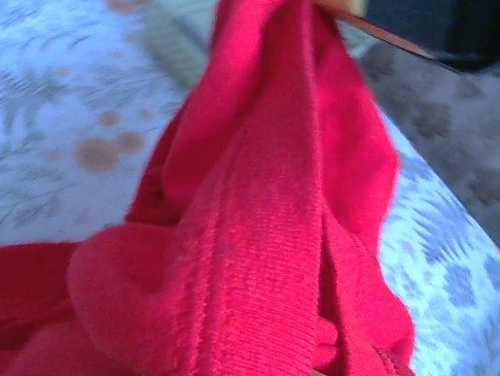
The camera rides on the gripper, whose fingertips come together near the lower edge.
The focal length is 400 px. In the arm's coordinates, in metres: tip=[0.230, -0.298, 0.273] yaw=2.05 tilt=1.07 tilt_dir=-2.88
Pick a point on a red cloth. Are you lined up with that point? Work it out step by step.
Red cloth: pixel (238, 281)
Going straight down, the gripper lands at: (230, 366)
Offset right in the image ≈ -0.013 m
Offset up in the image ≈ 0.003 m
Image right, in the arm's axes = (cos(yaw), sin(yaw)) = (cos(2.05), sin(2.05)) = (-0.461, 0.887)
Image up, in the arm's axes = (-sin(yaw), cos(yaw)) = (-0.887, -0.461)
Move = offset right · image right + offset up · image up = -0.013 · (-0.461, 0.887) + 0.003 · (-0.887, -0.461) = (0.003, -0.013) m
New position = tip + move = (0.230, -0.298) + (0.003, -0.013) = (0.233, -0.311) m
Length of the move = √(0.003² + (-0.013)²) = 0.013 m
Lined up (within 0.02 m)? 0.013 < 0.02, so yes
